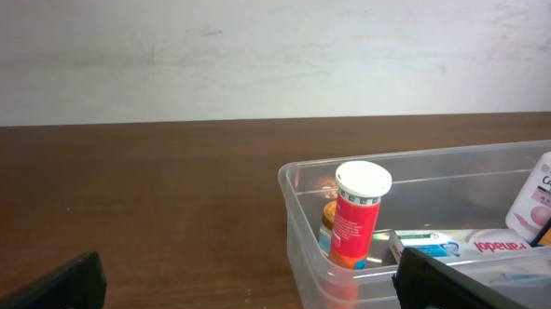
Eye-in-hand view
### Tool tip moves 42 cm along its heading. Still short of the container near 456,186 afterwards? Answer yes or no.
No.

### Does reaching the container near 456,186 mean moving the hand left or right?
Right.

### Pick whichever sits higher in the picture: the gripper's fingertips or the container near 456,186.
The container near 456,186.

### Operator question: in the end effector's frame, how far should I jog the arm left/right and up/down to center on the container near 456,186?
21.9 cm to the right / 9.7 cm down.

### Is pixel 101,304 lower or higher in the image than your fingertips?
Lower.

